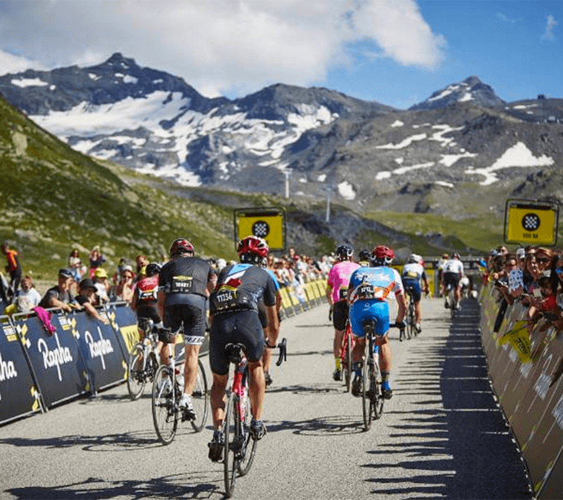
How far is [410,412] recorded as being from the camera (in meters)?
10.8

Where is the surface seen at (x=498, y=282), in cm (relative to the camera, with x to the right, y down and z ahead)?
(411, 61, 1504)

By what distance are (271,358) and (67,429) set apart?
27.6 feet

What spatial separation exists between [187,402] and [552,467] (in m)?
4.37

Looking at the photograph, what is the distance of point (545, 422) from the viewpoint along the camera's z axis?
7152 mm

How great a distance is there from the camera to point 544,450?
6.75 metres

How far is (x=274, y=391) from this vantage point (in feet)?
42.2

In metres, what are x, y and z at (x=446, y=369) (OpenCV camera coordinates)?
(3.19, 2.30, 15.28)

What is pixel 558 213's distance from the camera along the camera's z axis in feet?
72.3

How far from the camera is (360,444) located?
352 inches

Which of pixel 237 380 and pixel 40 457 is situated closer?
pixel 237 380

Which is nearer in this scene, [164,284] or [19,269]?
[164,284]

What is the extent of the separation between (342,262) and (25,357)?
18.1 ft

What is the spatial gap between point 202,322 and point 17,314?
3.11 metres

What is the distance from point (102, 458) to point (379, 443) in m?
3.05

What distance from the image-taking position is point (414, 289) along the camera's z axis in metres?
21.1

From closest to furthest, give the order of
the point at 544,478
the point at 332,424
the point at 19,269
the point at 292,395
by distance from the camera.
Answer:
1. the point at 544,478
2. the point at 332,424
3. the point at 292,395
4. the point at 19,269

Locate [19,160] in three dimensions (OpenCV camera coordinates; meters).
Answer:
(-24.01, -8.15, 72.56)

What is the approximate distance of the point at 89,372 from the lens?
1284 centimetres

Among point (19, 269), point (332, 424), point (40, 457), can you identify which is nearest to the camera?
point (40, 457)

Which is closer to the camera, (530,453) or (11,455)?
(530,453)

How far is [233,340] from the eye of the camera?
7148mm

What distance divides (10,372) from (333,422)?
4.28 m
